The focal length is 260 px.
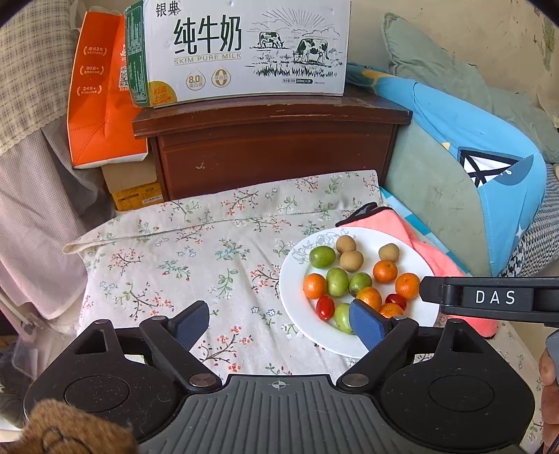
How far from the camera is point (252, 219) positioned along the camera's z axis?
42.0 centimetres

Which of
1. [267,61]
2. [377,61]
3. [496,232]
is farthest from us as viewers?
[377,61]

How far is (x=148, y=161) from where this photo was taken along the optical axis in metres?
0.459

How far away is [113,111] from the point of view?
0.370 meters

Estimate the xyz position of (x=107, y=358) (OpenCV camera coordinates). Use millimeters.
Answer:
(-52, 35, 60)

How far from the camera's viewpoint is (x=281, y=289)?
0.298 m

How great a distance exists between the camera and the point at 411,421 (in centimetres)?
4.2

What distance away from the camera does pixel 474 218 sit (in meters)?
0.331

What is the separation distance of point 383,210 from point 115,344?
0.381m

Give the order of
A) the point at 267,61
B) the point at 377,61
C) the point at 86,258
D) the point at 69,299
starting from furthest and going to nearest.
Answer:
the point at 377,61 > the point at 69,299 > the point at 86,258 > the point at 267,61

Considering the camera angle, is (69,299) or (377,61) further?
(377,61)

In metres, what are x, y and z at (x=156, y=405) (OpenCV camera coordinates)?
(-0.029, 0.038, 0.047)

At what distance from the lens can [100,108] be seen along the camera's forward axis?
360mm

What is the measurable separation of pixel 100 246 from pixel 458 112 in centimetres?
62.9

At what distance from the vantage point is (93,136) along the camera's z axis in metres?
0.365

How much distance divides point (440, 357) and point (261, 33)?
0.451 meters

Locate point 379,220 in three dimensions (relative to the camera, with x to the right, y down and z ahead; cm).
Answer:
(14.9, -3.2, 37.4)

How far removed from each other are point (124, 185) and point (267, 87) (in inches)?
14.01

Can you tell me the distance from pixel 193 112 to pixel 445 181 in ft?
1.380

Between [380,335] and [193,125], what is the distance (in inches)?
13.81

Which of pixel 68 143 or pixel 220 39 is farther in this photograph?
pixel 68 143

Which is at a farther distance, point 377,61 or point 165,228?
point 377,61

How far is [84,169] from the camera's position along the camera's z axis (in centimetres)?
40.2
